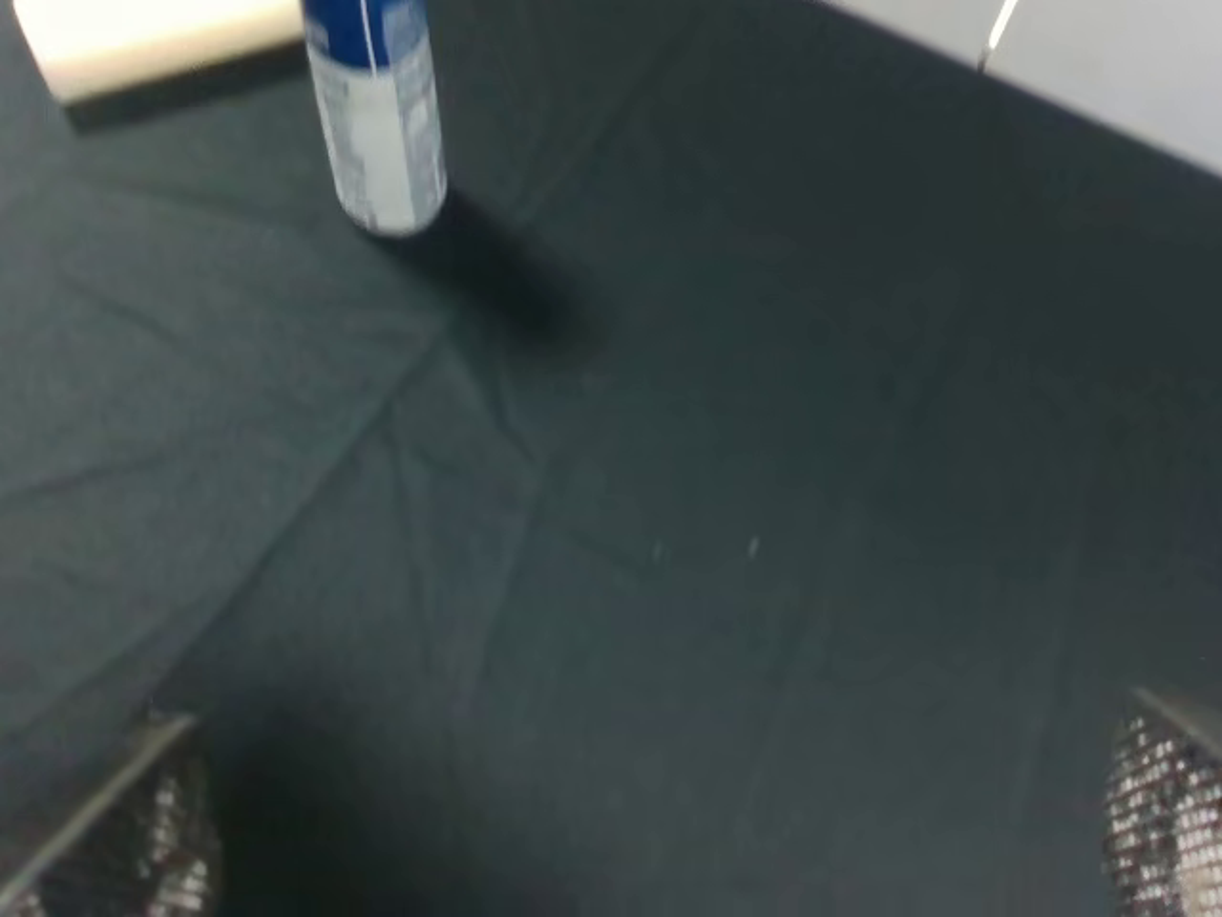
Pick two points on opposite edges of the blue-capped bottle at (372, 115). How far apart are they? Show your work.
Physical size ≈ 5.1 cm
Edge pixels: (322, 122), (438, 107)
Apparent size = √((438 − 322)² + (122 − 107)²) = 117 px
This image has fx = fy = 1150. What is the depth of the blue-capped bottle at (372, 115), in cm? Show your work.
Depth = focal length × physical size ÷ apparent size = 1150 × 5.1 ÷ 117 = 50.1 cm
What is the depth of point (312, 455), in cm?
49.7
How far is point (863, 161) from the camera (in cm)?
60.6
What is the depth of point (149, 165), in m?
0.56
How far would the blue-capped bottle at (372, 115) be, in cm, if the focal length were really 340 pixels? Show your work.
Depth = focal length × physical size ÷ apparent size = 340 × 5.1 ÷ 117 = 14.8 cm
